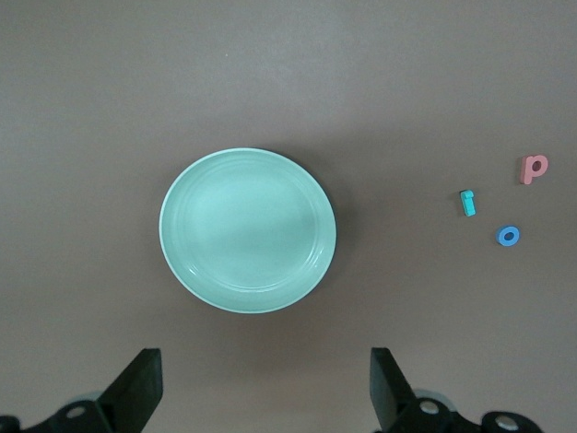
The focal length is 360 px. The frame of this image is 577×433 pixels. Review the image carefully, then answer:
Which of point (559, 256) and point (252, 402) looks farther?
point (252, 402)

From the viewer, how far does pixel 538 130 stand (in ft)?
1.27

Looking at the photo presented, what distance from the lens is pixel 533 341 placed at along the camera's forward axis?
471 mm

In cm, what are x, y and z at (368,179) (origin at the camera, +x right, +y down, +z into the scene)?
(9.1, -4.2, 40.6)

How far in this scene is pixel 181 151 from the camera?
398 millimetres

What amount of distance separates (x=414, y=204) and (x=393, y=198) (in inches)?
1.05

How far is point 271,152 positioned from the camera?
397mm

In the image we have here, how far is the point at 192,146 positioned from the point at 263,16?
0.15 meters

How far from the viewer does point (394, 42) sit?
1.193 ft

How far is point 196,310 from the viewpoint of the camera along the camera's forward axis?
1.507 feet

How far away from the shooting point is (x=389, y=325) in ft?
1.52

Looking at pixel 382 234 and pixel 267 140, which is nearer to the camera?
pixel 267 140

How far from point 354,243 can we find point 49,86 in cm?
37.8

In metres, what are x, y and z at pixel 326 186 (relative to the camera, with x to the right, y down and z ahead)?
(0.044, -0.034, 0.409)

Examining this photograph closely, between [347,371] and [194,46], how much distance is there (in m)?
0.44

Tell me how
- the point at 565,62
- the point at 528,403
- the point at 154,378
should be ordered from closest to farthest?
the point at 154,378
the point at 565,62
the point at 528,403

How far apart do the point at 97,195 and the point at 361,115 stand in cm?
31.4

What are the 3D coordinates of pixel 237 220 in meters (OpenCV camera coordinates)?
(-0.060, 0.005, 0.418)

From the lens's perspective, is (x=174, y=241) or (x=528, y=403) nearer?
(x=174, y=241)

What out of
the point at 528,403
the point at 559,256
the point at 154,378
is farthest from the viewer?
the point at 528,403

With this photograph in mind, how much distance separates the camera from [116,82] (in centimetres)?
37.7

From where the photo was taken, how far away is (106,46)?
1.203 ft

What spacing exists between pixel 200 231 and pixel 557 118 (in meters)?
0.42
